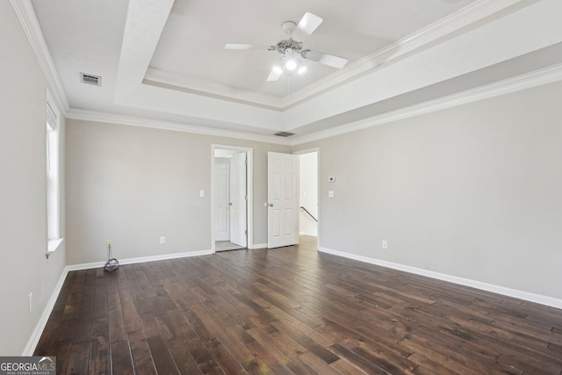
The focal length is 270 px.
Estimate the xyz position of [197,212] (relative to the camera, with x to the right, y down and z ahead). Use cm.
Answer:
(-163, 48, 529)

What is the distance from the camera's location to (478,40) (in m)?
2.69

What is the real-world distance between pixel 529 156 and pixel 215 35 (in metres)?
3.78

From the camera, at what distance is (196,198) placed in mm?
5281

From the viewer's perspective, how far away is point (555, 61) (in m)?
2.71

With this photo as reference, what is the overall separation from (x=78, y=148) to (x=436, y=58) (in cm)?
518

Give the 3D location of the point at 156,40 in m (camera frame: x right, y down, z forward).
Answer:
(-1.16, -1.37, 2.54)

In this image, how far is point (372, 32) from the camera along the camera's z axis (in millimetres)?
3010

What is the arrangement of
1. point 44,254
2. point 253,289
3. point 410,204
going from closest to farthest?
point 44,254 < point 253,289 < point 410,204

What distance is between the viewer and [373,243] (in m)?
4.70

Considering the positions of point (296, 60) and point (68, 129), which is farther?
point (68, 129)

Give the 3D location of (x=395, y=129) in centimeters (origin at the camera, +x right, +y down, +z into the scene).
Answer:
(185, -94, 439)

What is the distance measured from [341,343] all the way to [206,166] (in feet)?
13.5

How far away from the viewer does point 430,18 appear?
274cm

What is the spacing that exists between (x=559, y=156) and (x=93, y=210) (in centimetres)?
621

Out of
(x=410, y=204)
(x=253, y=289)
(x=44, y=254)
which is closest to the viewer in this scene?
(x=44, y=254)

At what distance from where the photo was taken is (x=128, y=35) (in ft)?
7.86

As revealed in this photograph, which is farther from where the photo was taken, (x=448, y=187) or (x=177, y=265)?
(x=177, y=265)

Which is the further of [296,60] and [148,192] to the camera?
[148,192]

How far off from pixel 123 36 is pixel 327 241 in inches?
183

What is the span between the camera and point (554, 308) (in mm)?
2859

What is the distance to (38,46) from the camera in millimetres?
2303

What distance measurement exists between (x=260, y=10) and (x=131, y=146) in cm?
332
